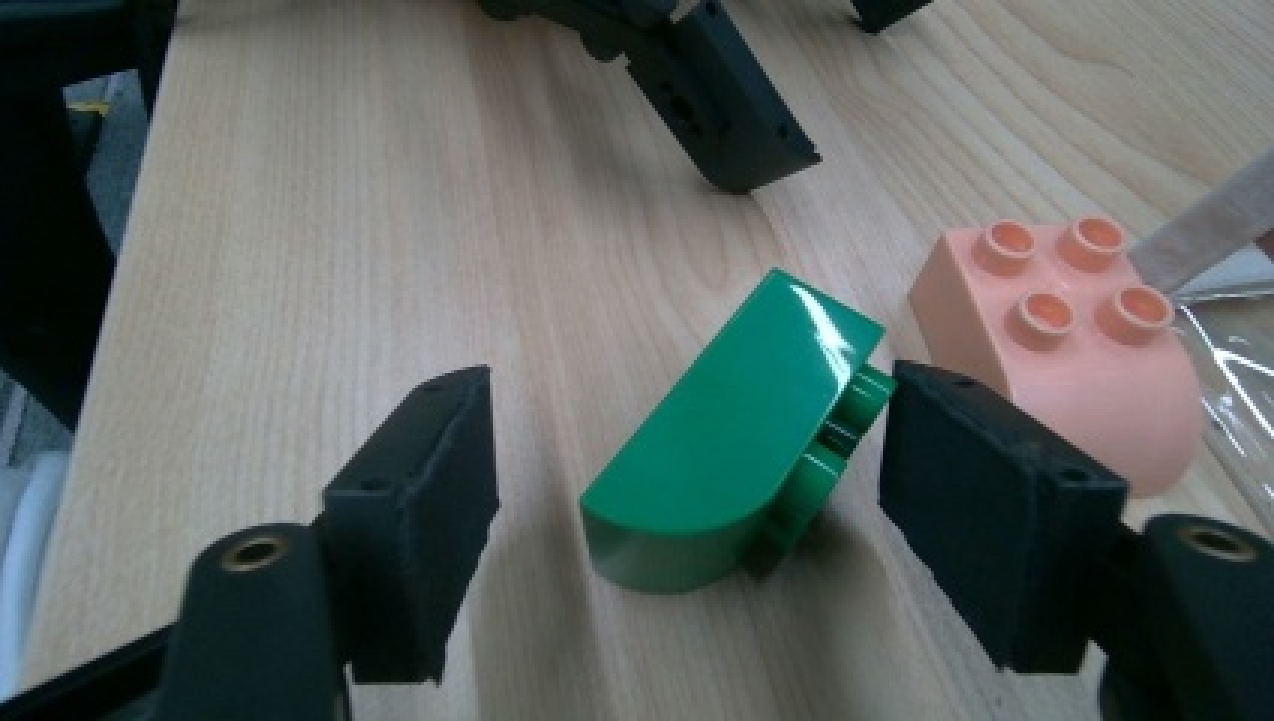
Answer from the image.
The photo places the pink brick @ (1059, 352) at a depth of 11 centimetres.
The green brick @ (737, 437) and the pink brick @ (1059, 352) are 6 centimetres apart.
